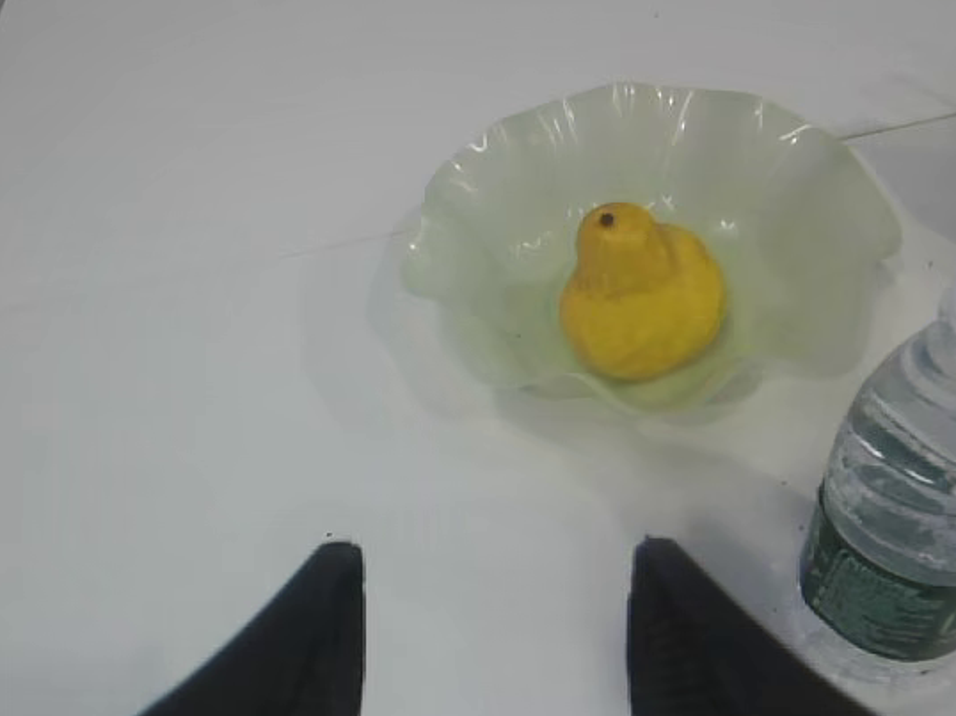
the yellow pear horizontal offset from tool tip ... right by 0.06 m
offset to the pale green ruffled plate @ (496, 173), gripper frame ... right by 0.00 m, up by 0.01 m, forward by 0.36 m
forward distance from the fingertips along the tool axis to the yellow pear ... 0.26 m
